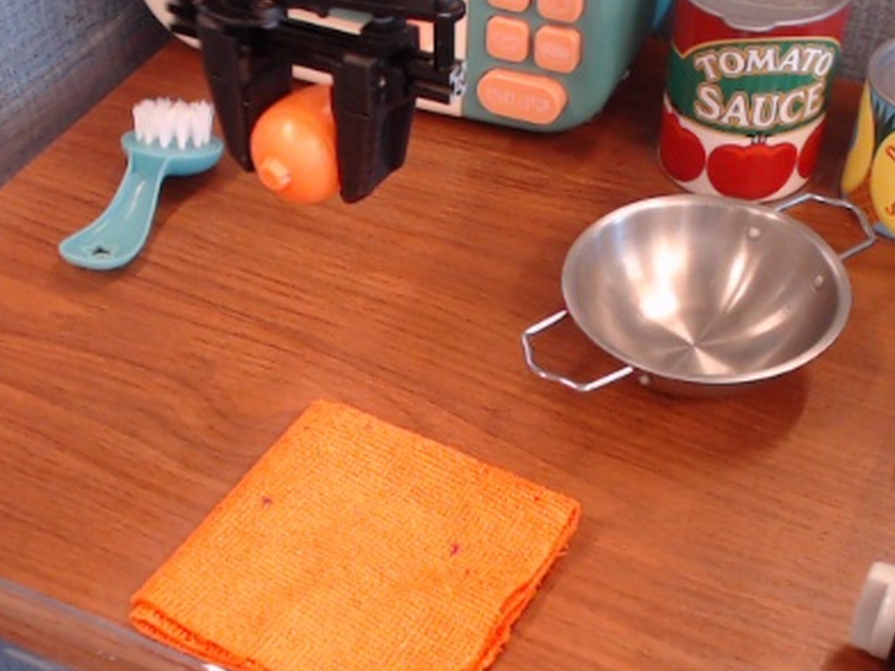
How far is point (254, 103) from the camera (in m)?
0.44
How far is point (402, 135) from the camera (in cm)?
43.7
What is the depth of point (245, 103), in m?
0.43
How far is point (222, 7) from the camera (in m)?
0.42
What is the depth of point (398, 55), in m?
0.40
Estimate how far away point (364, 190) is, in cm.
43.3
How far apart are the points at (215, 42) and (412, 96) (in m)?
0.06
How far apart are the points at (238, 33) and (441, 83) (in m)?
0.07
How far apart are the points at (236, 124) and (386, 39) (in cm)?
6.6
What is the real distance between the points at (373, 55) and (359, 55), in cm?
0.8
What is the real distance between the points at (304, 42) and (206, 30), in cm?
3.1
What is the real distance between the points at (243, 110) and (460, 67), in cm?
7.7
